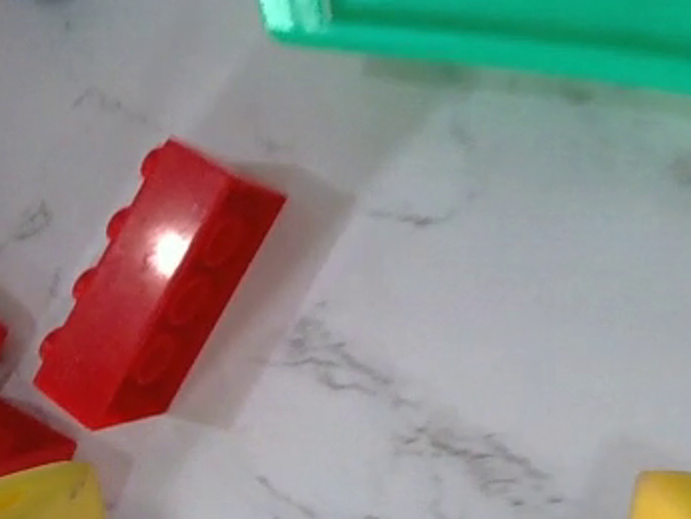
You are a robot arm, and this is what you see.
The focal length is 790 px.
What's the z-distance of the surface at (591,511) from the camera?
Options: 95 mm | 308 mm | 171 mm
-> 171 mm
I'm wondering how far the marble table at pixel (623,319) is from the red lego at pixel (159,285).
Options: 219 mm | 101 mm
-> 101 mm
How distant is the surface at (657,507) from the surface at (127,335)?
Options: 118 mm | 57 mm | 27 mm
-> 118 mm
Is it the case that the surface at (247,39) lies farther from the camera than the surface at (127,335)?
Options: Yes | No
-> Yes
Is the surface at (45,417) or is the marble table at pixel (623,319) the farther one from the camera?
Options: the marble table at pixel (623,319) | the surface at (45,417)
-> the surface at (45,417)
